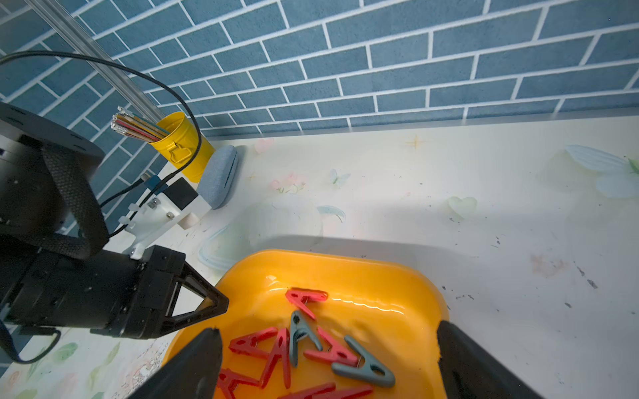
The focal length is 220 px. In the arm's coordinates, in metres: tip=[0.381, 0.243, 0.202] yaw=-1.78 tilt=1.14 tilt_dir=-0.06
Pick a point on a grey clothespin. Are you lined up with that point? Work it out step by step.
Grey clothespin: pixel (373, 373)
Going straight down, the gripper lands at: (377, 367)
Error right in the picture ≈ -0.004 m
Error up in the picture ≈ -0.004 m
Picture right, in the arm's axes = (cos(yaw), sin(yaw)) = (cos(-1.78), sin(-1.78)) = (-0.208, -0.978)
Picture up, in the arm's axes = (-sin(yaw), cos(yaw)) = (0.978, -0.208)
Move = error right × picture right + error up × picture up = -0.004 × (-0.208, -0.978) + (-0.004) × (0.978, -0.208) = (-0.003, 0.005) m
New position = tip + move = (0.381, 0.243) + (-0.003, 0.005) = (0.378, 0.248) m
Distance to move = √((-0.003)² + 0.005²) = 0.006 m
Lined up (within 0.02 m)? 0.006 < 0.02, so yes
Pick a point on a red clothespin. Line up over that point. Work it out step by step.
Red clothespin: pixel (243, 345)
Going straight down, the gripper lands at: (377, 367)
Error right in the picture ≈ -0.148 m
Error up in the picture ≈ 0.021 m
Picture right, in the arm's axes = (cos(yaw), sin(yaw)) = (cos(-1.78), sin(-1.78)) = (-0.208, -0.978)
Picture up, in the arm's axes = (-sin(yaw), cos(yaw)) = (0.978, -0.208)
Move = error right × picture right + error up × picture up = -0.148 × (-0.208, -0.978) + 0.021 × (0.978, -0.208) = (0.051, 0.140) m
New position = tip + move = (0.381, 0.243) + (0.051, 0.140) = (0.432, 0.383) m
Distance to move = √(0.051² + 0.140²) = 0.149 m
Lined up already (within 0.02 m)? 0.149 ≥ 0.02, so no
